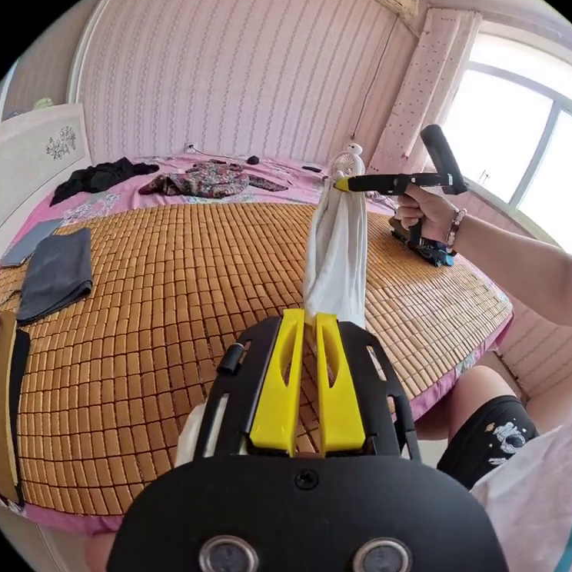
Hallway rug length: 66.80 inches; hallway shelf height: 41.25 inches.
<question>Point <375, 314> and the bamboo mat at pixel <174, 280>: distance (cm)? Format: JSON</question>
<answer>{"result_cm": 43.2}</answer>
<question>Depth-wise, which is further back, point <220, 141> or point <375, 314>? Format: JSON</question>
<answer>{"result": "point <220, 141>"}</answer>
<question>So which is further, point <134, 406> or point <124, 300>? Format: JSON</question>
<answer>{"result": "point <124, 300>"}</answer>
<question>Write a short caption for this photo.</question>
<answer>Handling a white cloth over a bed</answer>
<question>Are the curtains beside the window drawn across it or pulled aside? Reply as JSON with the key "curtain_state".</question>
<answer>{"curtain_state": "pulled aside"}</answer>
<question>Which one is closer up, point <458, 454> or the bamboo mat at pixel <174, 280>? Format: JSON</question>
<answer>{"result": "point <458, 454>"}</answer>
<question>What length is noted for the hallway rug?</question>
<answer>66.80 inches</answer>
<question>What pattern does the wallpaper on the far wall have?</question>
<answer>Vertical stripes</answer>
